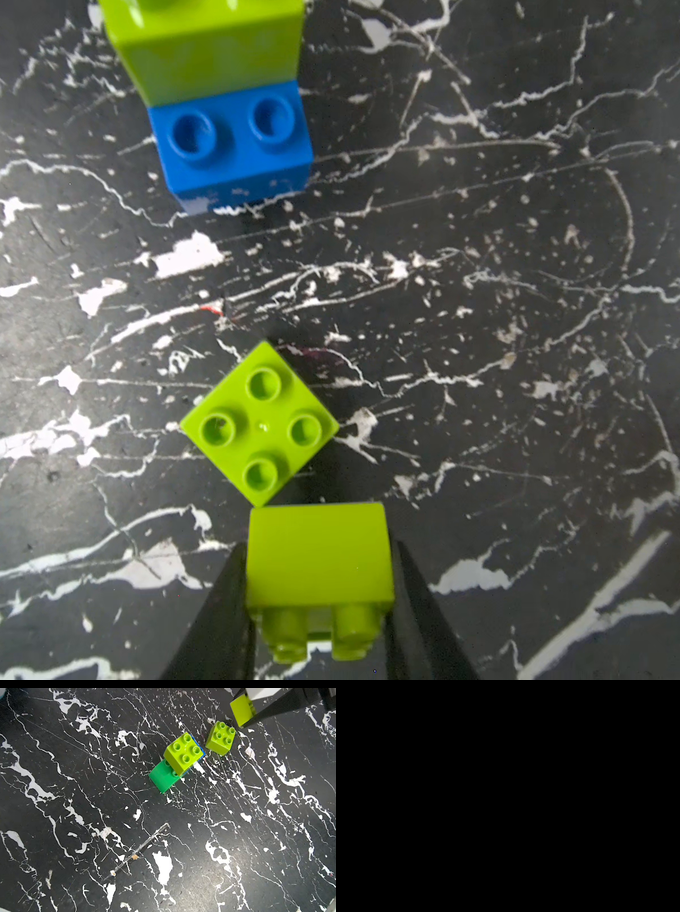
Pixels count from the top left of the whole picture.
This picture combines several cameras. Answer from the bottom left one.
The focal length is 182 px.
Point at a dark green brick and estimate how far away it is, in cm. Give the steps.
Pixel: (162, 778)
Opposite edges: (155, 766), (171, 786)
Apparent size = sqrt((171 - 155)**2 + (786 - 766)**2) = 26 px
Real size ~ 3.2 cm
Depth = focal length * real size / apparent size = 182 * 3.2 / 26 = 22.4 cm
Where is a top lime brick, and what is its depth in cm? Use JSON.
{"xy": [184, 752], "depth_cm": 20.3}
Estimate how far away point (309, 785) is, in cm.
30.0
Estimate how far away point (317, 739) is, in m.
0.313
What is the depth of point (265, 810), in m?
0.281
